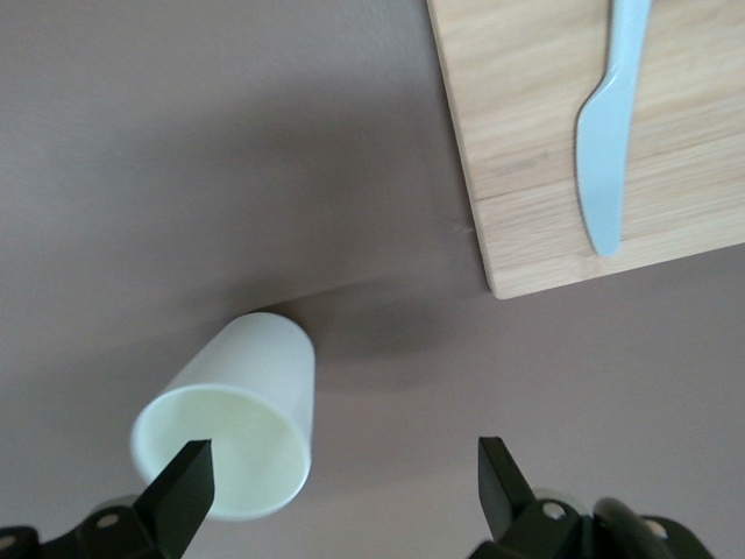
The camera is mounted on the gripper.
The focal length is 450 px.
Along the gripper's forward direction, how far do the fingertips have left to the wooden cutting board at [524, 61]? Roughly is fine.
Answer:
4 centimeters
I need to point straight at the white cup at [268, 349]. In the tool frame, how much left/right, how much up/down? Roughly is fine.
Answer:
left 4 centimeters; up 2 centimeters
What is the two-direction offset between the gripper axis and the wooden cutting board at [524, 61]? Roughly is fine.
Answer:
right 7 centimeters; up 15 centimeters
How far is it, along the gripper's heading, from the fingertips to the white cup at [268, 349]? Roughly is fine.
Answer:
6 centimeters
